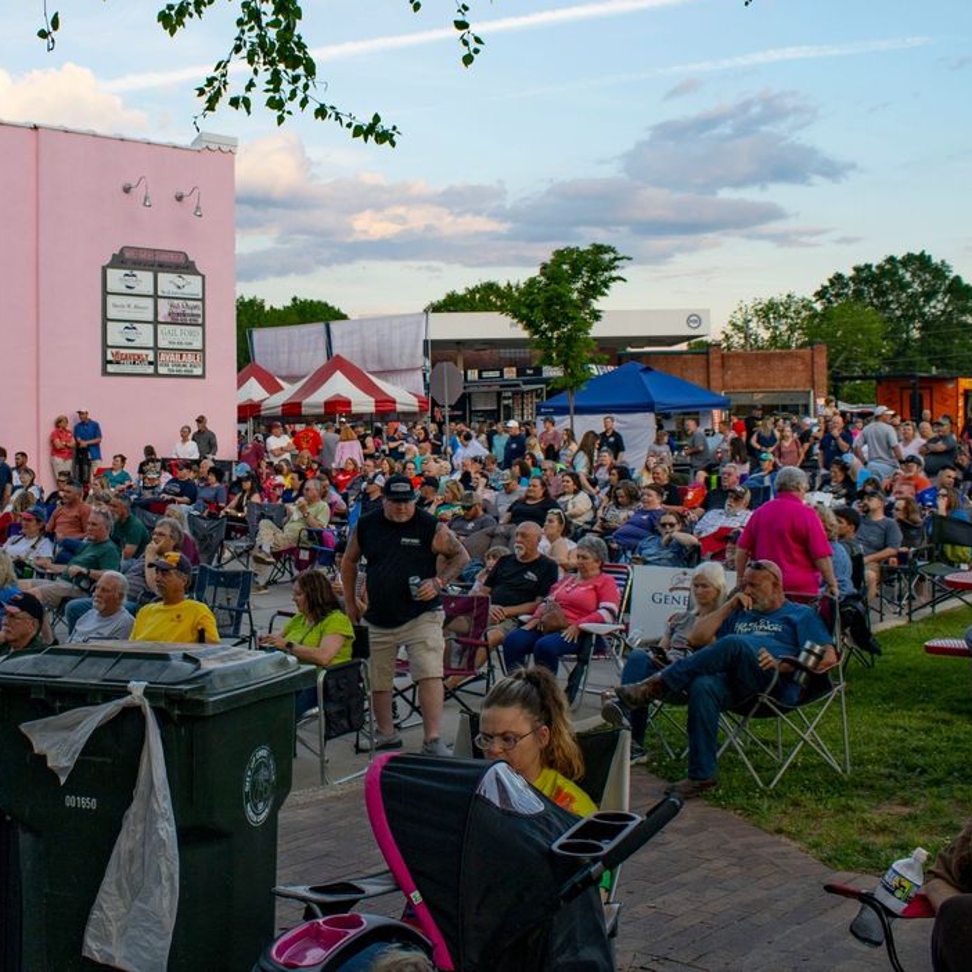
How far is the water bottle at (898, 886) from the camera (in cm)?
398.0
